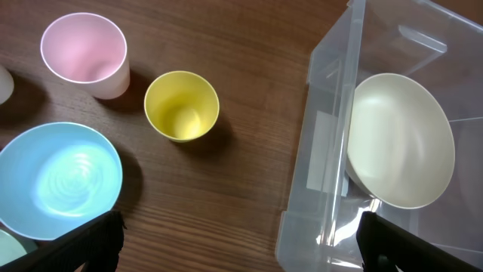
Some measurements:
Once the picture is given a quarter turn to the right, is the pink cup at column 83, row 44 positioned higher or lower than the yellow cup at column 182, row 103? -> Higher.
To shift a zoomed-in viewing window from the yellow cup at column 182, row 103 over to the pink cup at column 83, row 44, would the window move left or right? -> Left.
